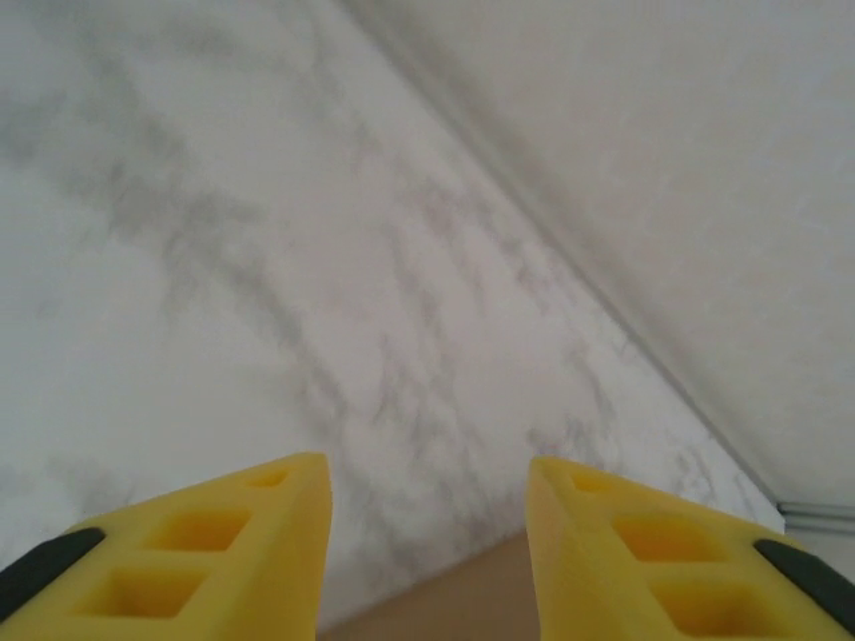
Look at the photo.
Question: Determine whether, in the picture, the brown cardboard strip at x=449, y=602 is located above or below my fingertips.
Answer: below

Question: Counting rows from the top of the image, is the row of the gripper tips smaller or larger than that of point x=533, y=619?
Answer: smaller

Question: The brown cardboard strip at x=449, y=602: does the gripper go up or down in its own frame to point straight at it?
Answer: down

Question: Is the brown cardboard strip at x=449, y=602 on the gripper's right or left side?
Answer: right

